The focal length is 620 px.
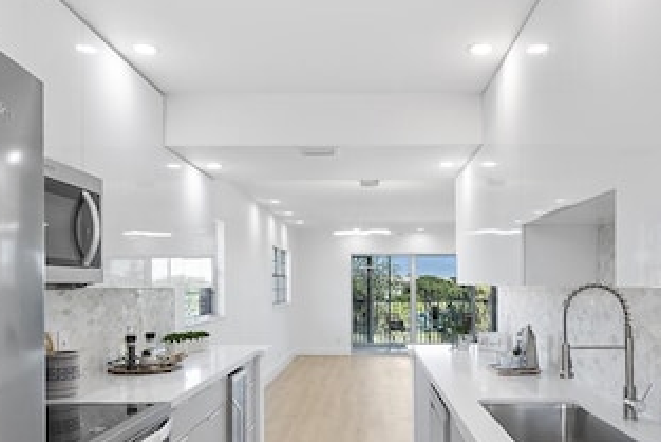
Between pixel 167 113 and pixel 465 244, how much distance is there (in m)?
2.26

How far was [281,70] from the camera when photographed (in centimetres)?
352

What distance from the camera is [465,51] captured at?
317 cm

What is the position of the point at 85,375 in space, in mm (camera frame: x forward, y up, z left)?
(3213, -799, 1245)

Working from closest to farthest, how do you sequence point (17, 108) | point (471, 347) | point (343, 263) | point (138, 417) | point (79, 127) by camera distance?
point (17, 108) < point (138, 417) < point (79, 127) < point (471, 347) < point (343, 263)

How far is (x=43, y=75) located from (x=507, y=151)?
6.62 ft

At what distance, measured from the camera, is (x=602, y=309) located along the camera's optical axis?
258cm

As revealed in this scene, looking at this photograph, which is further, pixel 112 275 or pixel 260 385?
pixel 260 385

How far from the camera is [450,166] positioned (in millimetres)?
4659

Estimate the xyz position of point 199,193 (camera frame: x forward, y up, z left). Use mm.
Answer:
(4645, 180, 935)

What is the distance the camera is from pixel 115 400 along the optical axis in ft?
8.39

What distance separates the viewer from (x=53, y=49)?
8.52 ft

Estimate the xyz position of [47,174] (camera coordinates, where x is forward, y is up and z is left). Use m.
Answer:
(2.24, 0.15, 0.96)

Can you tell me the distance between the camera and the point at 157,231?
3.63m

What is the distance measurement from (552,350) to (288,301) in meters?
8.04

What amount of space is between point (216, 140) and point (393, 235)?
7.53 metres

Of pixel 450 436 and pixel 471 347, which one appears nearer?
pixel 450 436

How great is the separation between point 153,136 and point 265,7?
1.30 m

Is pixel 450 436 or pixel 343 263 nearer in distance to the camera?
pixel 450 436

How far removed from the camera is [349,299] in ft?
37.5

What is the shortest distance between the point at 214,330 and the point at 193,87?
120 inches

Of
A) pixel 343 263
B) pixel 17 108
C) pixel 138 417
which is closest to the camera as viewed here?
pixel 17 108

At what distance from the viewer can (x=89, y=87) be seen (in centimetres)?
291
